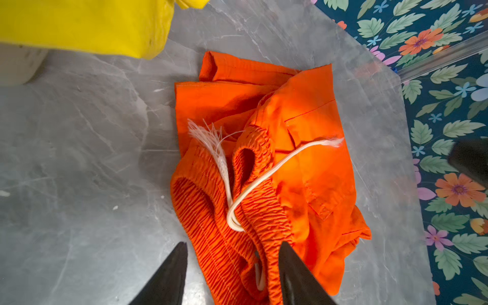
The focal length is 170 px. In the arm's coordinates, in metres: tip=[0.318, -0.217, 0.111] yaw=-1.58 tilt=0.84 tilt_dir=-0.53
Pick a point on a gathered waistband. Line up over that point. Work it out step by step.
Gathered waistband: pixel (208, 211)
Going straight down, the gripper lands at: (195, 232)
Gap right in the picture ≈ 0.009 m
Gap up in the picture ≈ 0.017 m
Picture right, in the arm's axes = (cos(yaw), sin(yaw)) = (cos(-1.58), sin(-1.58)) = (-0.009, -1.000)
Picture up, in the arm's axes = (-sin(yaw), cos(yaw)) = (1.000, -0.009)
Move = gap right * picture right + gap up * picture up = 0.009 * (-0.009, -1.000) + 0.017 * (1.000, -0.009) = (0.017, -0.009) m
Target = tip + move = (0.318, -0.217) + (0.017, -0.009) = (0.335, -0.226) m
Length of the move = sqrt(0.017^2 + (-0.009)^2) = 0.019 m
Already lined up (within 0.02 m)? 0.019 < 0.02, so yes
